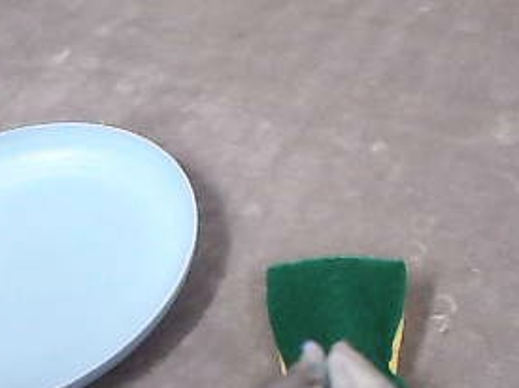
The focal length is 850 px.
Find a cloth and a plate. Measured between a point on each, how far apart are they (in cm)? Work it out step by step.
Cloth: pixel (340, 311), depth: about 38.4 cm
Plate: pixel (6, 272), depth: about 46.8 cm
Offset across the image: about 18.2 cm
Depth offset = 46.8 - 38.4 = 8.4 cm
Distance = sqrt(offset across the image^2 + depth offset^2) = sqrt(18.2^2 + 8.4^2) = 20.0 cm
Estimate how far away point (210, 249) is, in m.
0.47
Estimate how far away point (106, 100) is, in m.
0.57
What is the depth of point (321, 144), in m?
0.51
